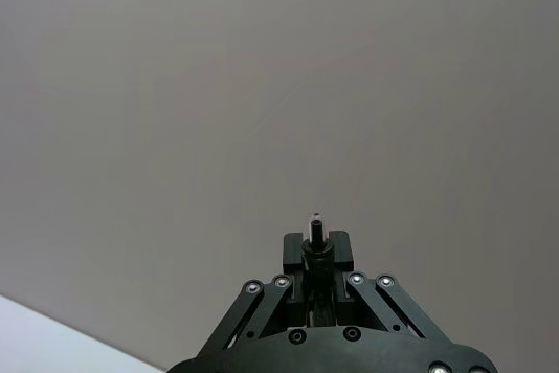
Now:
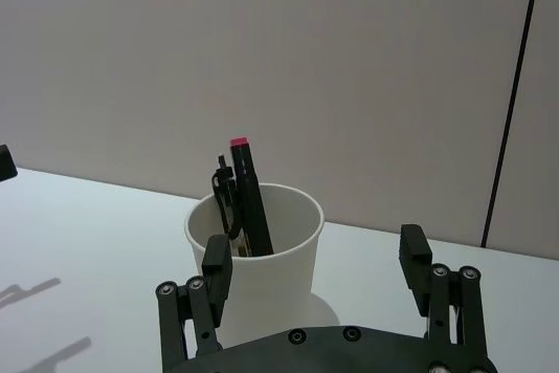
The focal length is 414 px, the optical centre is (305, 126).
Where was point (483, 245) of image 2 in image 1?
out of view
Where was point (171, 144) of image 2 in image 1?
[173, 314]
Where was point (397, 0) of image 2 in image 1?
[451, 226]
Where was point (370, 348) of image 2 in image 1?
on the gripper
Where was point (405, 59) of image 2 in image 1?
[453, 290]
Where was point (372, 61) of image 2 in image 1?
[414, 283]
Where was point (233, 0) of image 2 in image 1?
[273, 185]
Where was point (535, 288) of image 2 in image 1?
out of view
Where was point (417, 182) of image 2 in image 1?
out of view
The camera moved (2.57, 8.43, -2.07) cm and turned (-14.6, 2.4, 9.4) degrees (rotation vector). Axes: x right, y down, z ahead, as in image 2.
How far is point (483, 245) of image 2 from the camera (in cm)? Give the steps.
Match in image 1: out of view, so can't triangulate
Depth by eye ≈ 41.2 cm
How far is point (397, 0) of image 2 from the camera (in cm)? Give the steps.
Match in image 1: (451, 226)
Lens distortion: small
Corrected for the turn = (451, 226) rotated by (14.6, -2.4, -9.4) degrees = (434, 96)
Disparity in y = 96 - 0 = 96 px
Pixels from centre = 96 - 126 = -30 px
Depth = (focal length · move down - pixels from centre · move ahead) / disparity = (414 · 8.43 - (-30) · (-2.07)) / 96 = (3490.02 - 62.1) / 96 = 3427.92 / 96 = 35.7 cm
